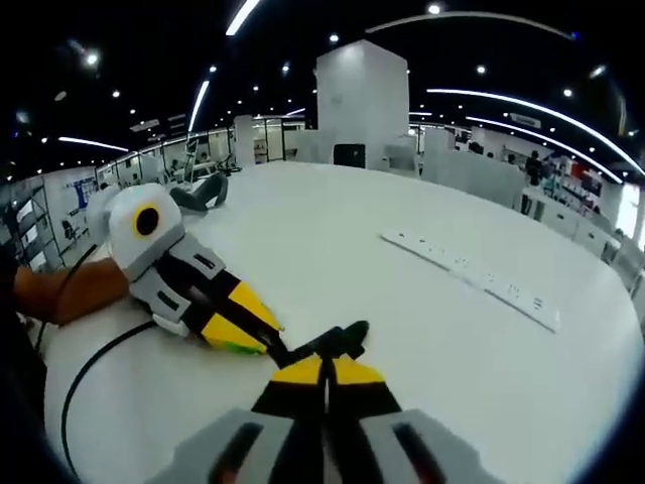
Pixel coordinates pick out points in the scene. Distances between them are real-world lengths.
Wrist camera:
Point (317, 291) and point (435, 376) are 0.139 metres apart.
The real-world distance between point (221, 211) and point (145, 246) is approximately 0.392 metres.
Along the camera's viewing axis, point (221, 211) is 0.482 metres out.
